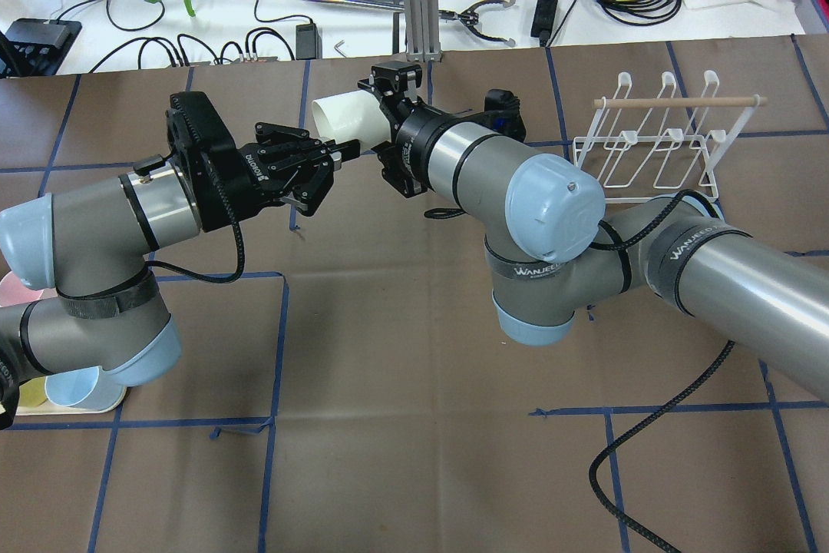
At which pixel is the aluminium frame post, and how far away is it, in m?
(423, 46), 1.036 m
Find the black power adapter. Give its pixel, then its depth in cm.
(308, 41), 119.8 cm
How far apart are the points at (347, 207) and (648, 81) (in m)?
0.619
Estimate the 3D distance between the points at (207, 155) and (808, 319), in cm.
45.2
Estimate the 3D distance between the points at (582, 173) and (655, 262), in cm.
12.2
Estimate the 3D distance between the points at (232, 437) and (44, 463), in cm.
27.9
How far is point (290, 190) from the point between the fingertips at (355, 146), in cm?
9.4
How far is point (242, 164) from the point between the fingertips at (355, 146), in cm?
13.3
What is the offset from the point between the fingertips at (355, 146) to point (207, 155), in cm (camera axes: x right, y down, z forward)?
-10.4, 4.3, -14.8
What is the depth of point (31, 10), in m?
1.322
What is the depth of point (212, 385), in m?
0.827
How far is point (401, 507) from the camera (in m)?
0.739
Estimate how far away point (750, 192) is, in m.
0.908
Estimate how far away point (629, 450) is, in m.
0.750
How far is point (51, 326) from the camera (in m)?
0.496
